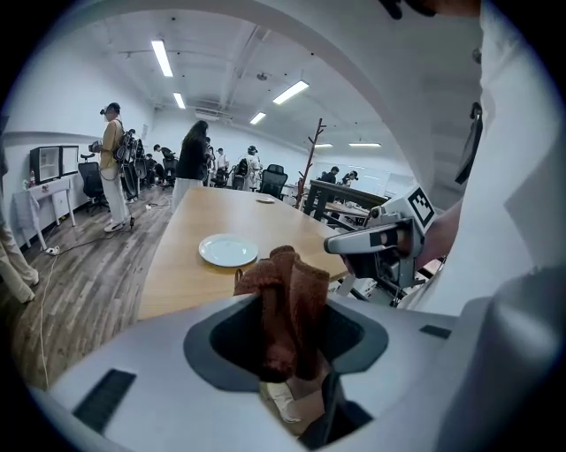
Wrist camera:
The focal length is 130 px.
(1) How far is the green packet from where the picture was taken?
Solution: not in view
(2) Can you tell how far the bunched rust-brown cloth is from the camera?
Solution: 0.10m
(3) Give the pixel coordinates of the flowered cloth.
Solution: not in the image
